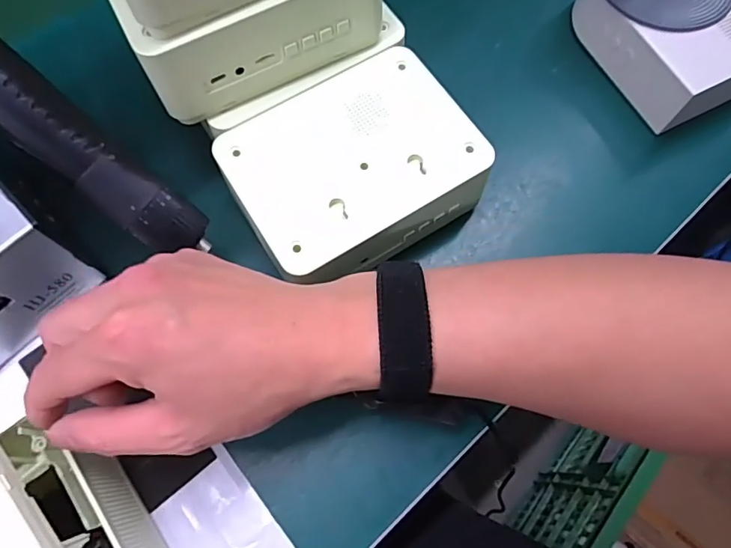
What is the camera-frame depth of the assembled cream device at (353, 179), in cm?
31.4
